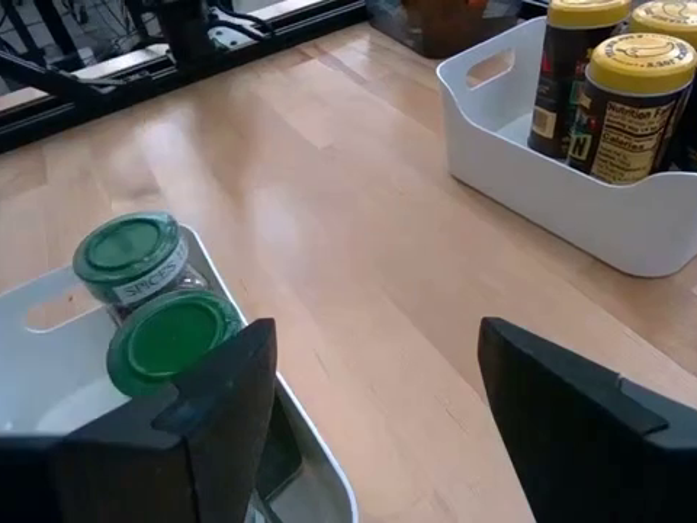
(1) How far is the green-lidded spice jar near (132, 268) displaced sideways from the gripper fingers (mm)? Roughly is fine. Spell it out.
Solution: left: ninety-one millimetres
(2) how far ahead along the gripper direction is the lid near (642, 63)
(in mm) Roughly is fine. Spell it out.
Solution: one hundred sixty-one millimetres
(3) Gripper-frame vertical error to the lid near (642, 63) (mm)? Roughly is fine. Spell it out.
Solution: up: sixty-six millimetres
(4) is the lid near (642, 63) on the gripper's right side
Solution: yes
(5) Guess how far the green-lidded spice jar near (132, 268) is from the lens. (in mm) Roughly is fine. Spell it out.
Solution: one hundred eighty-two millimetres
